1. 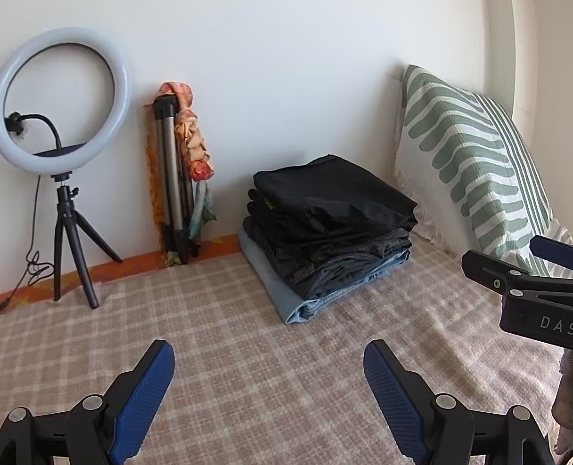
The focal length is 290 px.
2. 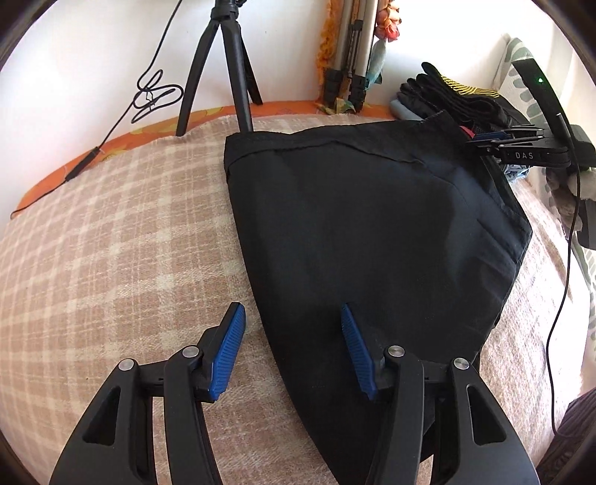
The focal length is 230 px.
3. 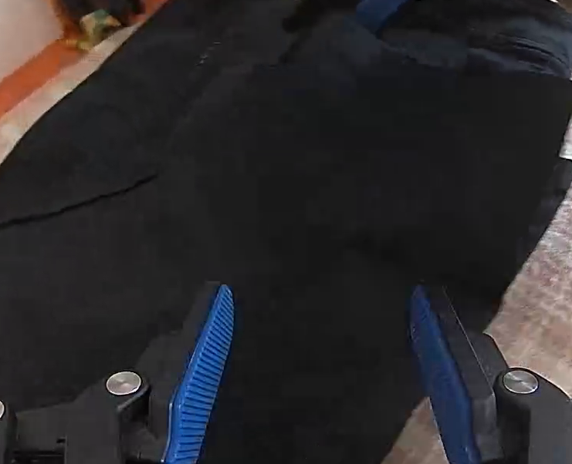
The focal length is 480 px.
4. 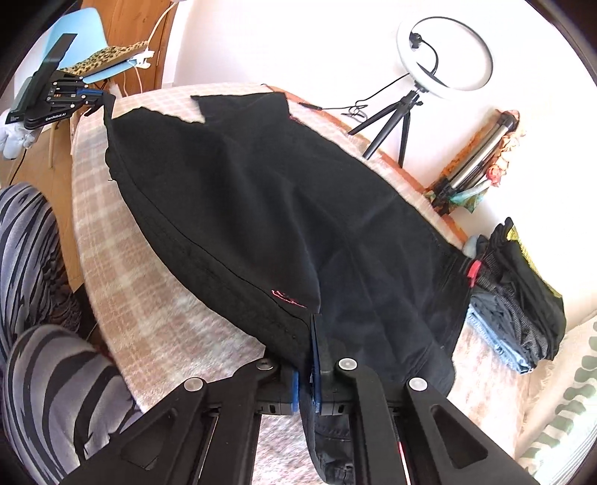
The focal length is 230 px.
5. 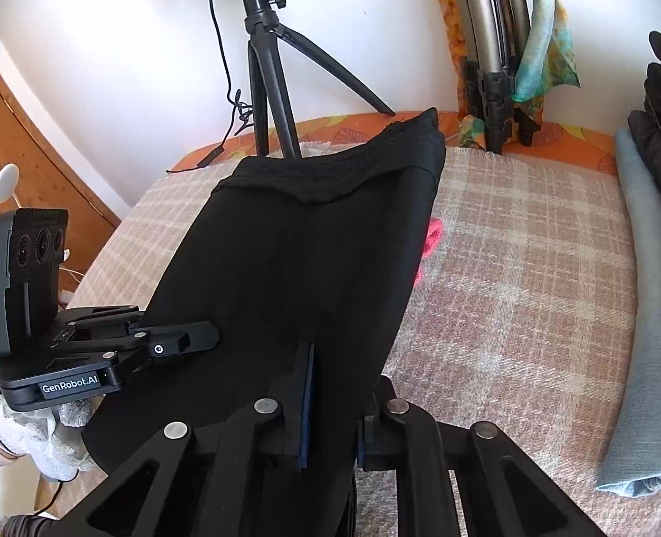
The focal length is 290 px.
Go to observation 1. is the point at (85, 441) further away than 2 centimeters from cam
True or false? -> true
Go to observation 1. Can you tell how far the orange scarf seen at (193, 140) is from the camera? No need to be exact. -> roughly 44 centimeters
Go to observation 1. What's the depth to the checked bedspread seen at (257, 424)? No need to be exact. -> roughly 24 centimeters
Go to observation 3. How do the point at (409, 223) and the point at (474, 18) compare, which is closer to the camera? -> the point at (409, 223)
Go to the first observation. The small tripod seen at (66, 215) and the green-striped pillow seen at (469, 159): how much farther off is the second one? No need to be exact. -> roughly 18 centimeters
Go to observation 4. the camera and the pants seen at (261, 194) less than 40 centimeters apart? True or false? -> true
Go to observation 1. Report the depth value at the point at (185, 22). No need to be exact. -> roughly 39 centimeters
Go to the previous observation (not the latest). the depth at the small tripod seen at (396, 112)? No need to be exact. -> roughly 39 centimeters
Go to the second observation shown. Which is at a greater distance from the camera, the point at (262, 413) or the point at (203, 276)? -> the point at (203, 276)
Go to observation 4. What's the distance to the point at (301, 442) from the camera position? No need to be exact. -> roughly 13 centimeters
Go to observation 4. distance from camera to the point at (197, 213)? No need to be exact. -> roughly 20 centimeters
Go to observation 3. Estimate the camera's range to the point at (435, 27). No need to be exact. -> roughly 24 centimeters
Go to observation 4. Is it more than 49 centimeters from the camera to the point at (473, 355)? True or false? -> false
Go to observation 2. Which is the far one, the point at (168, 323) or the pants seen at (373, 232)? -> the pants seen at (373, 232)
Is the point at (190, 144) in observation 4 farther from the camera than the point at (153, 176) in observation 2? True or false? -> true
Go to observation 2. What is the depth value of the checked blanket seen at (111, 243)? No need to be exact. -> roughly 15 centimeters
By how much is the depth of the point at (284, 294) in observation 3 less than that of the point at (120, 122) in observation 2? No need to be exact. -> 7 centimeters
